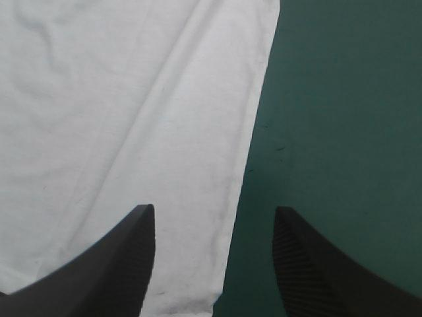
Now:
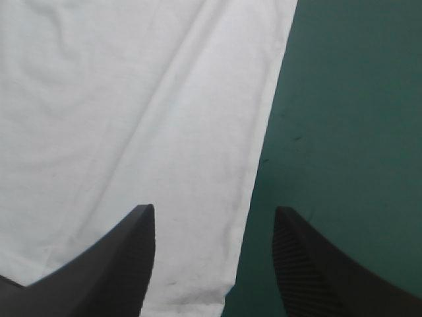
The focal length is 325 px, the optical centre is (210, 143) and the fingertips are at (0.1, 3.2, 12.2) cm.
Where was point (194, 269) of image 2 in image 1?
[183, 279]
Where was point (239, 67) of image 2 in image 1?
[224, 80]
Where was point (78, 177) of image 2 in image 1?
[68, 189]
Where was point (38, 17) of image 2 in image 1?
[28, 33]
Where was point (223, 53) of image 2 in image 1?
[208, 67]
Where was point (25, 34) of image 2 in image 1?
[15, 50]
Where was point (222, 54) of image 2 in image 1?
[207, 68]
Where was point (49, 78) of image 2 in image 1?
[40, 92]
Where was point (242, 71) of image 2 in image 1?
[226, 84]
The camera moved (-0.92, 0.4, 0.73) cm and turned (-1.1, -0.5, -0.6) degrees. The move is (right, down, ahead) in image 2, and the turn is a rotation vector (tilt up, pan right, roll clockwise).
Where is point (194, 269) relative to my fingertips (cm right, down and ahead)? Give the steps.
In image 1: (183, 279)
Lens distortion: small
Without the rotation = (183, 279) rotated by (1.1, 0.5, 0.6) degrees = (185, 271)
Shift in x = 185 - 194 = -9 px, too small to triangulate
Estimated depth ≈ 27.5 cm
Right of the camera = (x - centre x) · depth / focal length = (194 - 210) · 27.5 / 325 = -1.4 cm
Down from the camera = (y - centre y) · depth / focal length = (269 - 143) · 27.5 / 325 = 10.7 cm
From the fingertips = (right, down, depth) - fingertips = (-1.4, 10.7, 27.5) - (0.1, 3.2, 12.2) = (-1.5, 7.5, 15.3) cm
Between the fingers? no
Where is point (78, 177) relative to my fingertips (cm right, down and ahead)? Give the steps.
In image 1: (68, 189)
Lens distortion: small
Without the rotation = (68, 189) rotated by (1.1, 0.5, 0.6) degrees = (71, 181)
Shift in x = 71 - 78 = -7 px, too small to triangulate
Estimated depth ≈ 28.0 cm
Right of the camera = (x - centre x) · depth / focal length = (78 - 210) · 28.0 / 325 = -11.4 cm
Down from the camera = (y - centre y) · depth / focal length = (177 - 143) · 28.0 / 325 = 2.9 cm
From the fingertips = (right, down, depth) - fingertips = (-11.4, 2.9, 28.0) - (0.1, 3.2, 12.2) = (-11.5, -0.3, 15.8) cm
Between the fingers? no
